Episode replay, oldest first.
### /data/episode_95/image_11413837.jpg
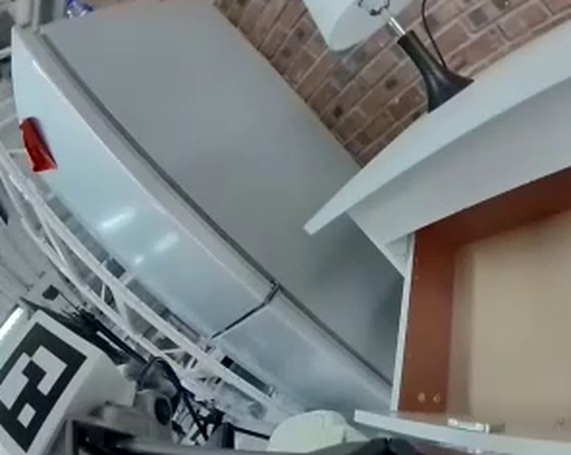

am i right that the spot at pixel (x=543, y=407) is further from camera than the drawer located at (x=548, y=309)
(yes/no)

No

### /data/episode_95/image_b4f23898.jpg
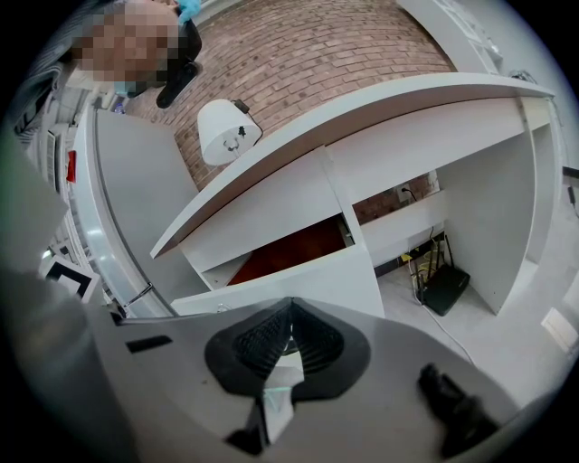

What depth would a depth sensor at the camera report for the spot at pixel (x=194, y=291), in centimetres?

45.7 centimeters

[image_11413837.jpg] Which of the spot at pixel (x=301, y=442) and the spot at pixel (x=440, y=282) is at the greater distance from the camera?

The spot at pixel (x=301, y=442)

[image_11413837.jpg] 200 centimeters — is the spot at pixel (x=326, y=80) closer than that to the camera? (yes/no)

Yes

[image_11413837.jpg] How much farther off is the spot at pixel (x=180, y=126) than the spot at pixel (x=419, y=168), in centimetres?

38.0 centimeters

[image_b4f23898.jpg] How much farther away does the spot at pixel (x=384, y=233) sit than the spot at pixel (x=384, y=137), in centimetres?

42.9 centimeters

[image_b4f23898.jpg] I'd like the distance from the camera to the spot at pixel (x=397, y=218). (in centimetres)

51.9 centimeters

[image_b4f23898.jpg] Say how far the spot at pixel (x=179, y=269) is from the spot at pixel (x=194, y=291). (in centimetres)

11.0 centimeters

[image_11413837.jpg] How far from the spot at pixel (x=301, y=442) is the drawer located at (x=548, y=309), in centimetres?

63.9 centimeters

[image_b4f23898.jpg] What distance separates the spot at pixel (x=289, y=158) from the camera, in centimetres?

13.2 centimeters

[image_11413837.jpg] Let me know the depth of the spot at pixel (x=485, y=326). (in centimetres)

31.3 centimeters

